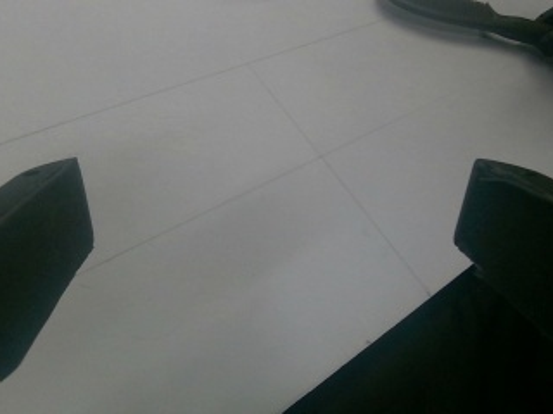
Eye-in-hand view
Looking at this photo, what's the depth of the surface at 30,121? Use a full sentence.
The surface at 30,121 sits 8.4 inches from the camera.

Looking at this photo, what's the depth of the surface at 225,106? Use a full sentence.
The surface at 225,106 sits 10.0 inches from the camera.

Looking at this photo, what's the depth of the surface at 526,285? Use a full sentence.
The surface at 526,285 sits 3.0 inches from the camera.

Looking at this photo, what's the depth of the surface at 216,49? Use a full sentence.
The surface at 216,49 sits 10.9 inches from the camera.

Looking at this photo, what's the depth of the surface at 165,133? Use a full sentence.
The surface at 165,133 sits 9.2 inches from the camera.

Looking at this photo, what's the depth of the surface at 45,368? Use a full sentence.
The surface at 45,368 sits 6.3 inches from the camera.

